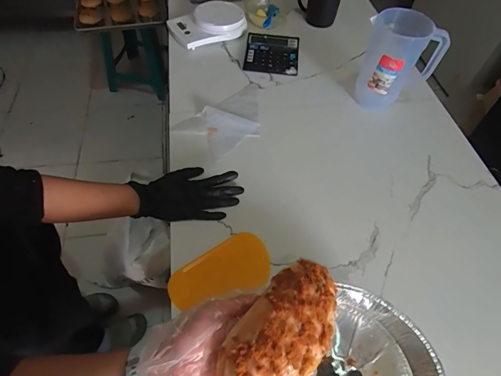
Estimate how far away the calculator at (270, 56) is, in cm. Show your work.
Edge pixels: (245, 51), (298, 56)
Physical size ≈ 12.7 cm
Size in the image = sqrt((298 - 245)^2 + (56 - 51)^2) = 53 px
Focal length ≈ 340 px
Depth = focal length * physical size / size in the image = 340 * 12.7 / 53 = 81.5 cm
